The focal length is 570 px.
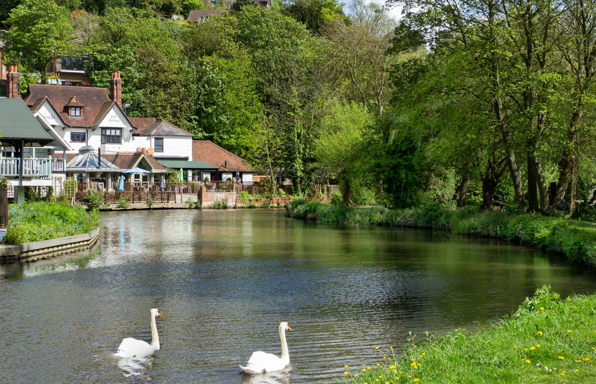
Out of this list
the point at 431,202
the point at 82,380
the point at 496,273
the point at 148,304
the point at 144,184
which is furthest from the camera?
the point at 144,184

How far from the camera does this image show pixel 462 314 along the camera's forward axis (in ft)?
44.1

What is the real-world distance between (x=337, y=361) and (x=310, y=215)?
36.3 metres

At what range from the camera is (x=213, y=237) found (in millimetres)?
32268

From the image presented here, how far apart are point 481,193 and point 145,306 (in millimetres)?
39469

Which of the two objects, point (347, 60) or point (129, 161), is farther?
point (129, 161)

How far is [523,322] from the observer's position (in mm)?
10163

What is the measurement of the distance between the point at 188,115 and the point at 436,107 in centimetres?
4669

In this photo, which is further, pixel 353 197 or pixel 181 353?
pixel 353 197

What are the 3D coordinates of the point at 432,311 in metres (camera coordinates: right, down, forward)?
(3.31, 2.93, 13.93)

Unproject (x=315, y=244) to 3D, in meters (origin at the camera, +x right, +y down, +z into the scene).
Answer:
(0.92, 2.66, 29.18)

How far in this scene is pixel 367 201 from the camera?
48253 millimetres

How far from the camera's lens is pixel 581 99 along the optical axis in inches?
1013

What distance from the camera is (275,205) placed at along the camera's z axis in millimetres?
64013

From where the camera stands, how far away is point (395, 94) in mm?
36550

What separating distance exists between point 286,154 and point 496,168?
114ft

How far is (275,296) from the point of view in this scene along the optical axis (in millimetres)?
16192

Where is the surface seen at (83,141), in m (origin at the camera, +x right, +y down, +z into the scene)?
(-24.14, -5.65, 64.67)

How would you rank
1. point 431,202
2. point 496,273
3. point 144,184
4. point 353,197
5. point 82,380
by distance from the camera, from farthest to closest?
point 144,184
point 353,197
point 431,202
point 496,273
point 82,380

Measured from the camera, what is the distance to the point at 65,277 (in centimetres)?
1912

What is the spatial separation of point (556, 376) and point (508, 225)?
2293 centimetres

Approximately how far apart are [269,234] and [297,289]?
17.3m

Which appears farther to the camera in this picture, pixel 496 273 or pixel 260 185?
pixel 260 185
